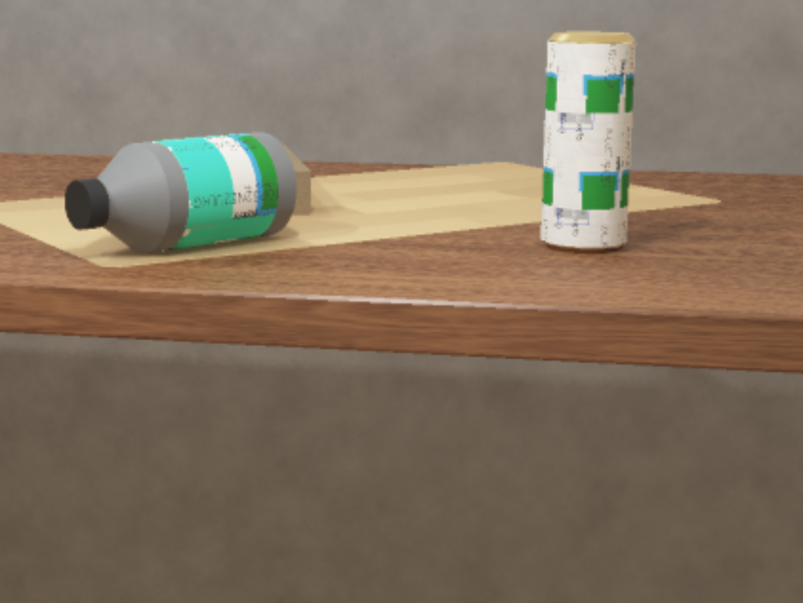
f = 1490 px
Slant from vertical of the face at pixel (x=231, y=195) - 2 degrees
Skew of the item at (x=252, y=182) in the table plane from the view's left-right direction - 44 degrees
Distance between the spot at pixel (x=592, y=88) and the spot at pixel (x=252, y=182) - 21.4 cm
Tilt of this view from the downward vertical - 77 degrees
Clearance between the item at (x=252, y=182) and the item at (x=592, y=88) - 15.5 cm
